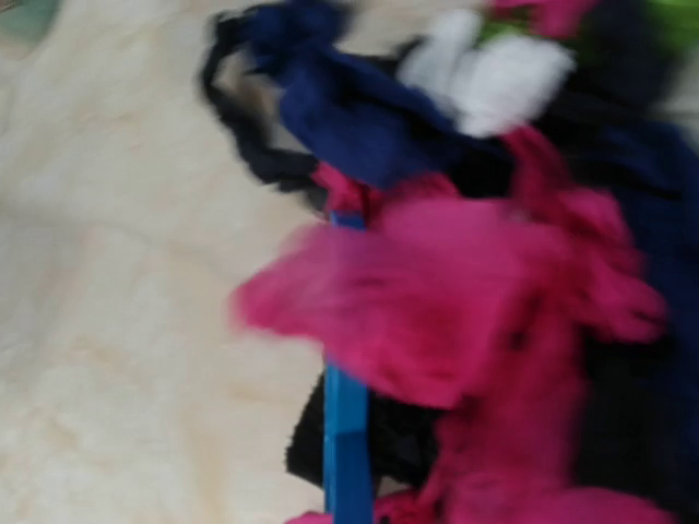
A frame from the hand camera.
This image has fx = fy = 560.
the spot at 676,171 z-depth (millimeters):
137
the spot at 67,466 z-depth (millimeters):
268
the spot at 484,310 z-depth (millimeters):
103
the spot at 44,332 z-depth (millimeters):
299
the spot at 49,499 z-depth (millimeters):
270
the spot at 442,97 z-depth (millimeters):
149
